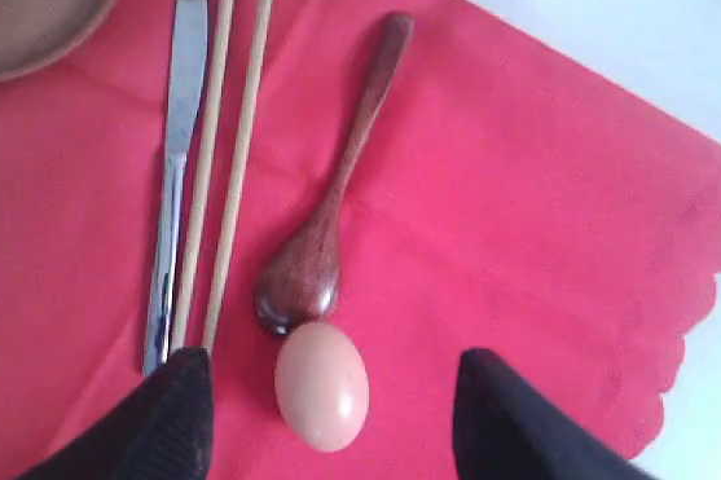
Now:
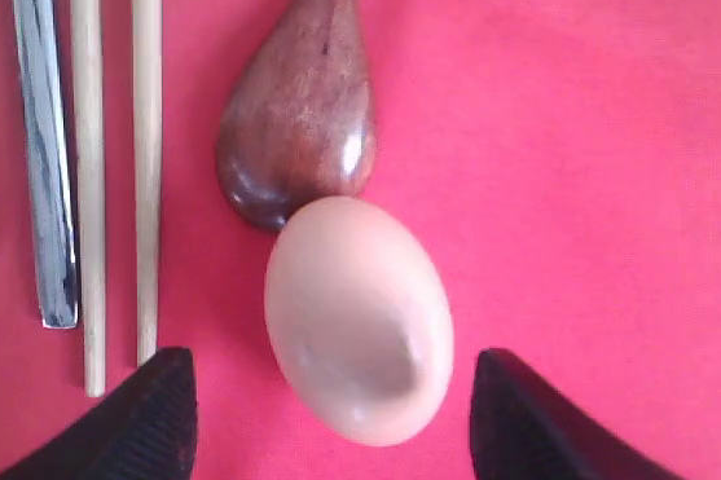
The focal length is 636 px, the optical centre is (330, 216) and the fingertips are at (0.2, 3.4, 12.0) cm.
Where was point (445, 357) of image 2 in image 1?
[364, 408]
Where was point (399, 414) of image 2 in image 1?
[339, 434]
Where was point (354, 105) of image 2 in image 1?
[331, 276]
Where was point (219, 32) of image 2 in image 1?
[264, 231]
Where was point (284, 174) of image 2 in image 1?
[291, 307]
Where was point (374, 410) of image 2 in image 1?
[326, 431]
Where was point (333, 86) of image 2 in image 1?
[322, 266]
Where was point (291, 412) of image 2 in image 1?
[273, 435]
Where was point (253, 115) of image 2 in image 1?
[279, 275]
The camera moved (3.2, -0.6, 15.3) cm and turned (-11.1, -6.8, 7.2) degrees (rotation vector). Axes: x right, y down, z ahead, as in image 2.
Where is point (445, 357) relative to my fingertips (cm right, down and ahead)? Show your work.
Same point in image 1: (364, 408)
Lens distortion: small
Without the rotation = (364, 408) rotated by (11.1, 6.8, -7.2) degrees = (454, 271)
Disparity in y = 271 − 357 = -86 px
Pixels from centre = 271 − 216 = 55 px
Depth = (focal length × move down − pixels from centre × move ahead) ÷ disparity = (636 × (-0.6) − 55 × 15.3) ÷ (-86) = (-381.6 − 841.5) ÷ (-86) = -1223.1 ÷ (-86) = 14.2 cm
Right of the camera = (x − centre x) × depth ÷ focal length = (445 − 330) × 14.2 ÷ 636 = 2.6 cm
Down from the camera = (y − centre y) × depth ÷ focal length = (357 − 216) × 14.2 ÷ 636 = 3.1 cm
From the fingertips = (right, down, depth) − fingertips = (2.6, 3.1, 14.2) − (0.2, 3.4, 12.0) = (2.4, -0.3, 2.2) cm
Between the fingers? no
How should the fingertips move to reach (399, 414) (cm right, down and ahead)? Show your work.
Same point in image 1: (339, 434)
Lens distortion: small
Without the rotation = (339, 434) rotated by (11.1, 6.8, -7.2) degrees = (432, 298)
Disparity in y = 298 − 414 = -116 px
Pixels from centre = 298 − 216 = 82 px
Depth = (focal length × move down − pixels from centre × move ahead) ÷ disparity = (636 × (-0.6) − 82 × 15.3) ÷ (-116) = (-381.6 − 1254.6) ÷ (-116) = -1636.2 ÷ (-116) = 14.1 cm
Right of the camera = (x − centre x) × depth ÷ focal length = (399 − 330) × 14.1 ÷ 636 = 1.5 cm
Down from the camera = (y − centre y) × depth ÷ focal length = (414 − 216) × 14.1 ÷ 636 = 4.4 cm
From the fingertips = (right, down, depth) − fingertips = (1.5, 4.4, 14.1) − (0.2, 3.4, 12.0) = (1.3, 1.0, 2.1) cm
Between the fingers? no
